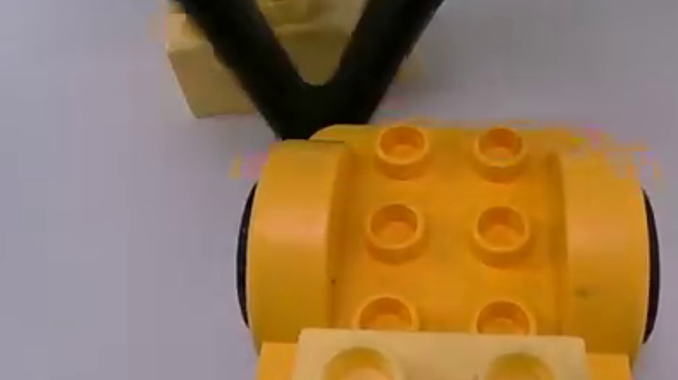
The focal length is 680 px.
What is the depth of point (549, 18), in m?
0.169
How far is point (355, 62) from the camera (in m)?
0.124
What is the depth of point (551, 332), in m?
0.092
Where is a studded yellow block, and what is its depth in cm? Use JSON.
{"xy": [396, 226], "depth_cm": 10.3}
